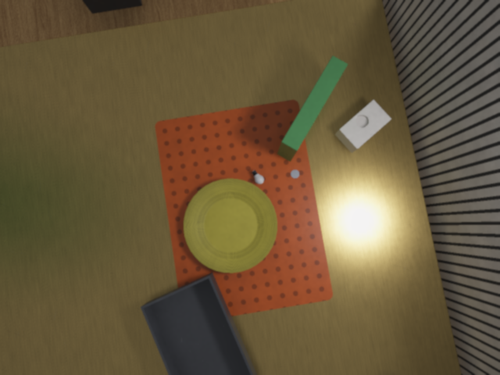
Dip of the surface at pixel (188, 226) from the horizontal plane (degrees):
21
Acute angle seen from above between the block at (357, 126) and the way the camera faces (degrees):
50
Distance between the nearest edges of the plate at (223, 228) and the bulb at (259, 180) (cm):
1.0
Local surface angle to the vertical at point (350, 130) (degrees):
90
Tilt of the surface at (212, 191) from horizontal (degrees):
22
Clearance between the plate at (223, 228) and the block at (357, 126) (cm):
23.4
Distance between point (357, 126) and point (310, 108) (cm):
15.8
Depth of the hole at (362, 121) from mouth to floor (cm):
1.0
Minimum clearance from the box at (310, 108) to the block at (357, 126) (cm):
6.2
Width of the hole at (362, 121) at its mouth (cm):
3.2
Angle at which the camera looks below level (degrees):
84
